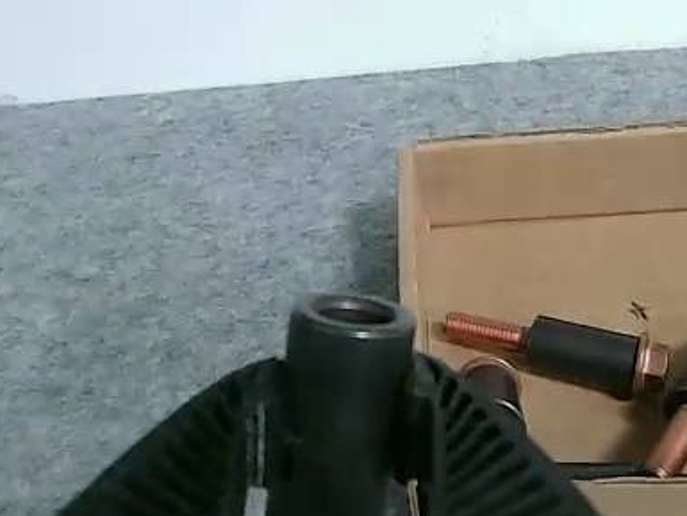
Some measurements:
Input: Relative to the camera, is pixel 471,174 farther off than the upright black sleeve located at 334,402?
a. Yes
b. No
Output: a.
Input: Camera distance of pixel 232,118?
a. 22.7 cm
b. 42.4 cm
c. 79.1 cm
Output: b.
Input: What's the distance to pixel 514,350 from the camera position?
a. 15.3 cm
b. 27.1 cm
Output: b.
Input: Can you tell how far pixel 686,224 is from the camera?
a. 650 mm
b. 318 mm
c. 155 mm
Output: b.
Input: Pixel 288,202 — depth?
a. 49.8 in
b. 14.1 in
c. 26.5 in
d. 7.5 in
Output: b.
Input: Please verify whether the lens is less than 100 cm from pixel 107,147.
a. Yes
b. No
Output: a.
